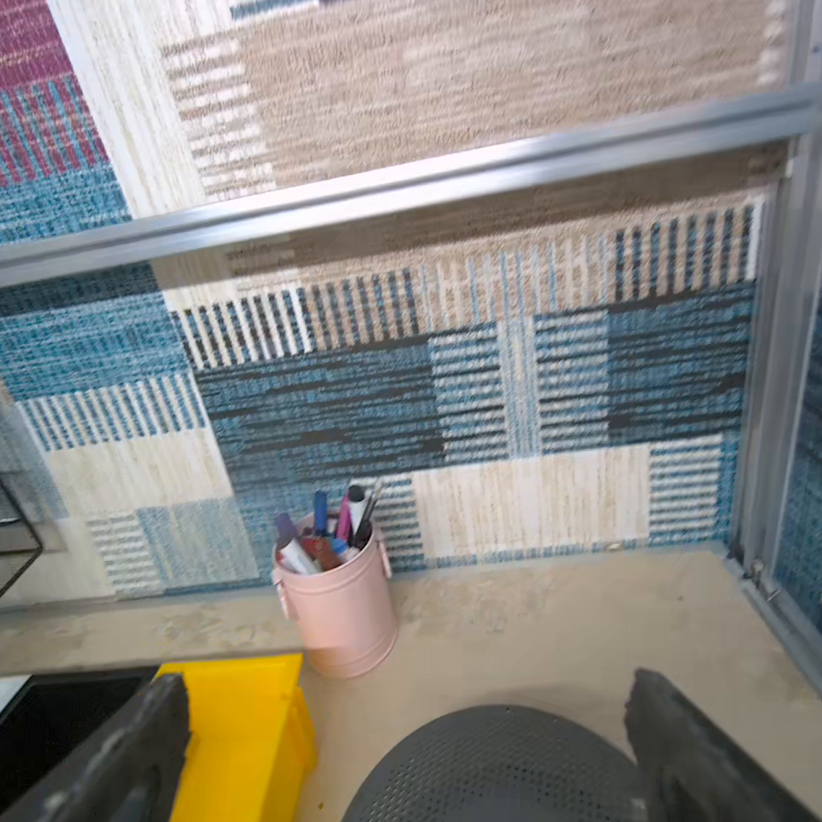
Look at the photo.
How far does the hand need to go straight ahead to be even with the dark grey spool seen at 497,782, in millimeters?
116 millimeters
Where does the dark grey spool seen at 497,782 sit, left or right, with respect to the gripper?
Right
